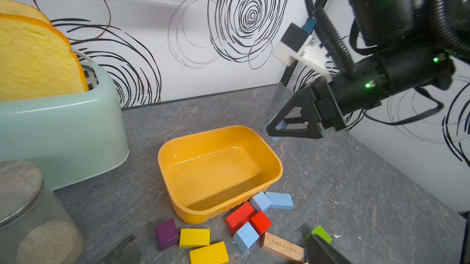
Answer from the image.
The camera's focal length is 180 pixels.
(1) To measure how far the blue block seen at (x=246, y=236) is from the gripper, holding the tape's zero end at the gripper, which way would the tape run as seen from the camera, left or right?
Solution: Right
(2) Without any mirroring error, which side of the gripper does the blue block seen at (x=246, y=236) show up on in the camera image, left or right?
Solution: Right
